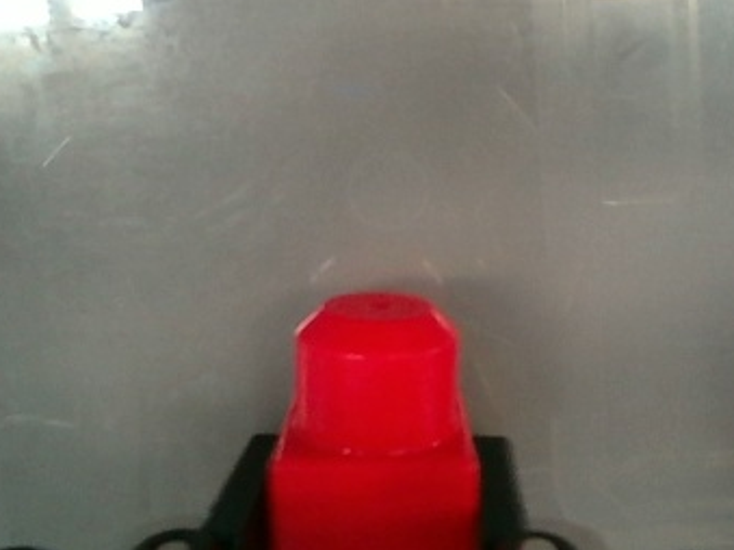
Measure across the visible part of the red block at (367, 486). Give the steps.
Physical size ≈ 3.2 cm
Opposite edges: (267, 486), (479, 486)
Size in the image = 479 - 267 = 212 px
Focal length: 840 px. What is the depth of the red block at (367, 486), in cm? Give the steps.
Depth = focal length × physical size / size in the image = 840 × 3.2 / 212 = 12.7 cm
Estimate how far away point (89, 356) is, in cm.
15.3
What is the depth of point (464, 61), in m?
0.146
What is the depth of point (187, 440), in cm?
15.7
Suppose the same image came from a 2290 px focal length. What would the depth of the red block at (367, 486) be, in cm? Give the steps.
Depth = focal length × physical size / size in the image = 2290 × 3.2 / 212 = 34.6 cm
